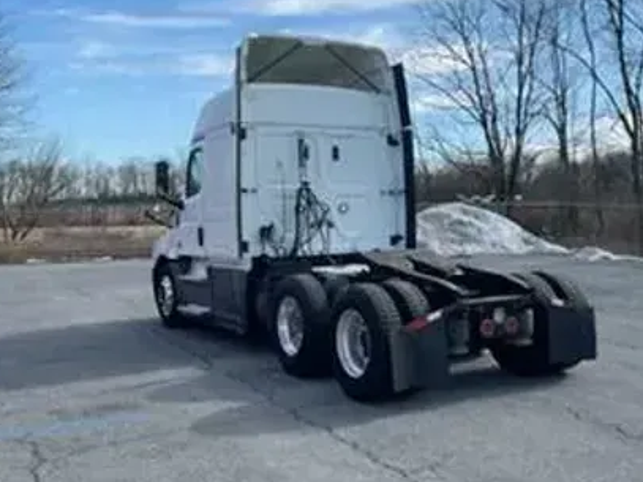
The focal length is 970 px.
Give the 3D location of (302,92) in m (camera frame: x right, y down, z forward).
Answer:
(-0.22, -1.72, 11.19)

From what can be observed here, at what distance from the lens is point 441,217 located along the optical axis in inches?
1181

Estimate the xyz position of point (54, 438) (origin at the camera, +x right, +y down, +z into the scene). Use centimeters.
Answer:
(-190, 140, 708)

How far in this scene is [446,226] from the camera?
29.3m

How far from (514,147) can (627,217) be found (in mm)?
18352

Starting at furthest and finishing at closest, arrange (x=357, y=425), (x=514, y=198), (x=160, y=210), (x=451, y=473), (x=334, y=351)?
1. (x=514, y=198)
2. (x=160, y=210)
3. (x=334, y=351)
4. (x=357, y=425)
5. (x=451, y=473)

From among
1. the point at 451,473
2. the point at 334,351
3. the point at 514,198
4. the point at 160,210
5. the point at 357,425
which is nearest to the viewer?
the point at 451,473

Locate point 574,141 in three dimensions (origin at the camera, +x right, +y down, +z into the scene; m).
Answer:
(11.93, -4.69, 45.30)

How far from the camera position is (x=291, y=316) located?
9608 mm

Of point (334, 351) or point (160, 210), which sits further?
point (160, 210)

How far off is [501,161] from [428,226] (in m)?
18.2

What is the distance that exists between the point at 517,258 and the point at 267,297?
16.9m

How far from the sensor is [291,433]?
6953mm

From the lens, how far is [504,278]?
28.6ft

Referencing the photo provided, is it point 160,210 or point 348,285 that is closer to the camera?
point 348,285

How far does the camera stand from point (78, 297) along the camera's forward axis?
18.7 metres

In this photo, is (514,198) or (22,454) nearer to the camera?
(22,454)

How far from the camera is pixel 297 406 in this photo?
7914 millimetres

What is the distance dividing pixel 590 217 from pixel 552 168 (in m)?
14.0

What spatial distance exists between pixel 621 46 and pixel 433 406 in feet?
114

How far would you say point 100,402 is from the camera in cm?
840

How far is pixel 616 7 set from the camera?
38681 millimetres

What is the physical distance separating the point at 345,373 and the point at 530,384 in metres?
1.61
